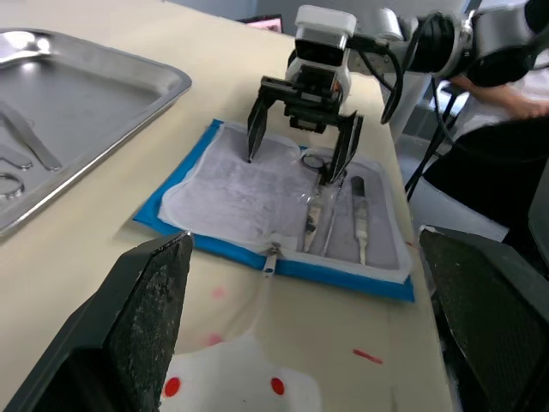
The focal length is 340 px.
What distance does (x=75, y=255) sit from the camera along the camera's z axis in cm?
19.5

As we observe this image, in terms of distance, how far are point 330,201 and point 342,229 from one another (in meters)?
0.03

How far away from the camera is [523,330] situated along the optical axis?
2.40 inches

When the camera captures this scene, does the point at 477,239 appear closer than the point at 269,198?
Yes

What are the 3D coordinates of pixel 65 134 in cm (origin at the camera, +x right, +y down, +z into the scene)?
(-17.9, -6.2, 29.0)

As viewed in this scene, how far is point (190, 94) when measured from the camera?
0.39m

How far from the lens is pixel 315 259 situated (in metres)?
0.22

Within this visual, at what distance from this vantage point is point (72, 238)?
20.3cm

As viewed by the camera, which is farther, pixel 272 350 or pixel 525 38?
pixel 525 38

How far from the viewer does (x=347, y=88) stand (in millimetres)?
327

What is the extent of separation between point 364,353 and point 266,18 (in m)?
0.90

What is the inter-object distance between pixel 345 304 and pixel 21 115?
0.32 m

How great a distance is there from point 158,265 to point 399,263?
195 millimetres

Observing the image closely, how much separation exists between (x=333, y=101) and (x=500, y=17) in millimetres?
210

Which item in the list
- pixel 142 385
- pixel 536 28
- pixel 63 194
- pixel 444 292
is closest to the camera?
pixel 142 385

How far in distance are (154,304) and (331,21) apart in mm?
257

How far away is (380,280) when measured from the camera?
8.56 inches

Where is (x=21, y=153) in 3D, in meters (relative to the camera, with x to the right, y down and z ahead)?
(-0.196, -0.041, 0.261)

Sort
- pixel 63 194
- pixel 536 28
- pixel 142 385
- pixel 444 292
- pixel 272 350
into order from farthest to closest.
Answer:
pixel 536 28
pixel 63 194
pixel 272 350
pixel 444 292
pixel 142 385

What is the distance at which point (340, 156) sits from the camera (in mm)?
299

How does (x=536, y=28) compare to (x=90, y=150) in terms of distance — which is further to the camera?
(x=536, y=28)

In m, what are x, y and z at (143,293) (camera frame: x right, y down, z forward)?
(-0.026, 0.017, 0.067)

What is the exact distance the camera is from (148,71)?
386mm
